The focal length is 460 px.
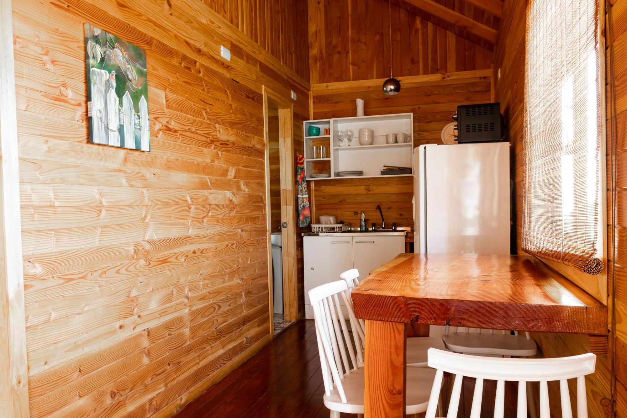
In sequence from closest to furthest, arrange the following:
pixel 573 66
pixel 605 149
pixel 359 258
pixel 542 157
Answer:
pixel 605 149 → pixel 573 66 → pixel 542 157 → pixel 359 258

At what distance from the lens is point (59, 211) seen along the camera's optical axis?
1.89 meters

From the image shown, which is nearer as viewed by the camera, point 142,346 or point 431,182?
point 142,346

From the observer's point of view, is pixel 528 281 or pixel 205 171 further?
pixel 205 171

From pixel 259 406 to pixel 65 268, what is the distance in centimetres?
138

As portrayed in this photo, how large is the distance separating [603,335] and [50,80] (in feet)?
7.09

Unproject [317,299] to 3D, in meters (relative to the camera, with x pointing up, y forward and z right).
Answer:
(-0.35, 1.77, 0.01)

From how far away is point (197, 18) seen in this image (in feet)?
9.64

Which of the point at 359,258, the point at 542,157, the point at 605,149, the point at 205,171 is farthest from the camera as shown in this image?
the point at 359,258

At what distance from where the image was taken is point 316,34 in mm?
5352

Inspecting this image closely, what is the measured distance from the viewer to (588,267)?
4.31ft

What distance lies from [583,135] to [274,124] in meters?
4.18

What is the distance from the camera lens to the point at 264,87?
3.95 metres

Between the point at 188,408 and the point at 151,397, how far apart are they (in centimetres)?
33

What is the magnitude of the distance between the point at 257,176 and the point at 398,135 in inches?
72.6

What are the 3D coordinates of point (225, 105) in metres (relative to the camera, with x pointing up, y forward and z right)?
(0.74, 3.27, -0.63)

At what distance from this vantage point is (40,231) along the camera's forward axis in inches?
70.9

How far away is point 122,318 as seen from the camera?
2225 mm

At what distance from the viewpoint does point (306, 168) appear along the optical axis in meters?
5.05

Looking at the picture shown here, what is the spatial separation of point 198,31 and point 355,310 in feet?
7.53

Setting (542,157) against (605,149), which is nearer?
(605,149)

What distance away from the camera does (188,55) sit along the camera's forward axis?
284 centimetres

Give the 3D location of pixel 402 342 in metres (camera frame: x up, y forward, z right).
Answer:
(-0.41, 1.41, 0.27)
